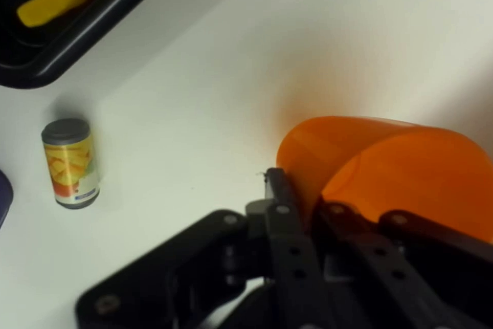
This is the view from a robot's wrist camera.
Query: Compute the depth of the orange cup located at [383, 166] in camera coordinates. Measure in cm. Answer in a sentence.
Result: From the look of it, the orange cup located at [383, 166] is 19.4 cm from the camera.
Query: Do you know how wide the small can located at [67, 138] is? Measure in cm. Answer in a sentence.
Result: A grasp on the small can located at [67, 138] requires a jaw opening of about 2.6 cm.
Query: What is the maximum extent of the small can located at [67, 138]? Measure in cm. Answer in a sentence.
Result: The object referred to as the small can located at [67, 138] is roughly 5.6 cm long.
